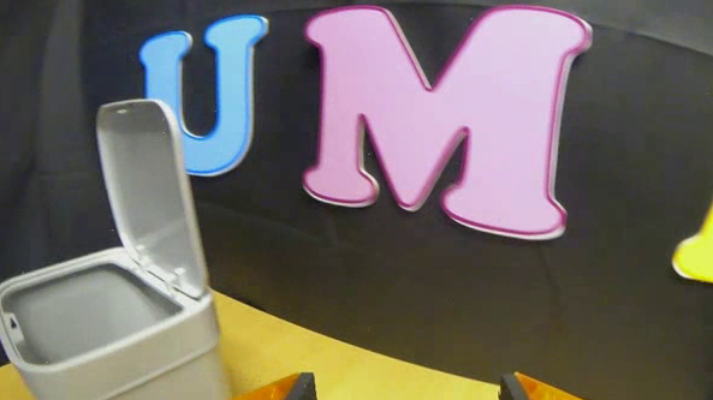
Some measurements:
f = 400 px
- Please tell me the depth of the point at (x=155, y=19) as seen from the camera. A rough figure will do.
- about 567 millimetres
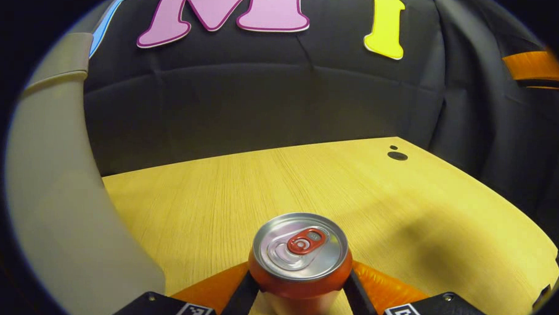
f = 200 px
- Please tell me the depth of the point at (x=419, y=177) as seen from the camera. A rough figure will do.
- about 346 millimetres
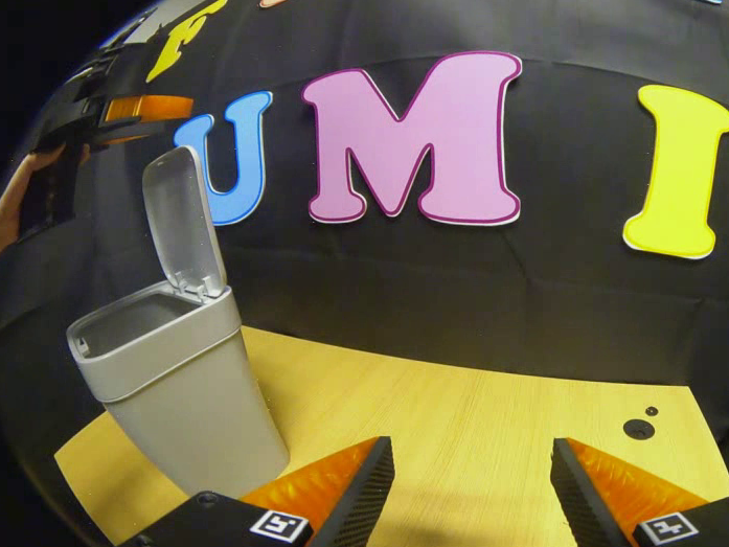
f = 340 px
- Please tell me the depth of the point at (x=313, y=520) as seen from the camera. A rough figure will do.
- about 75 millimetres
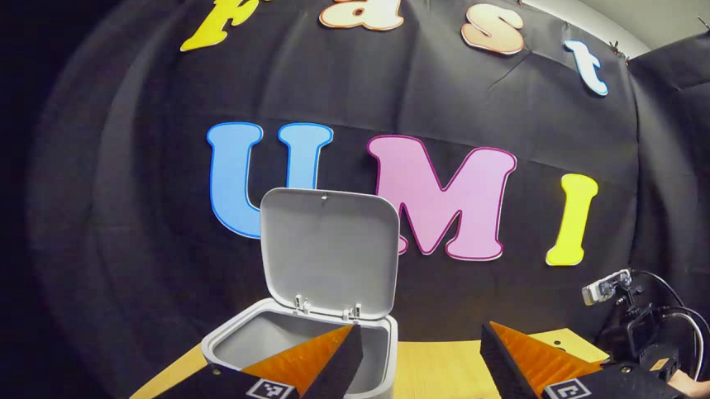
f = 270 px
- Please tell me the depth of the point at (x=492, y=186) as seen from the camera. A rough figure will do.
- about 566 millimetres
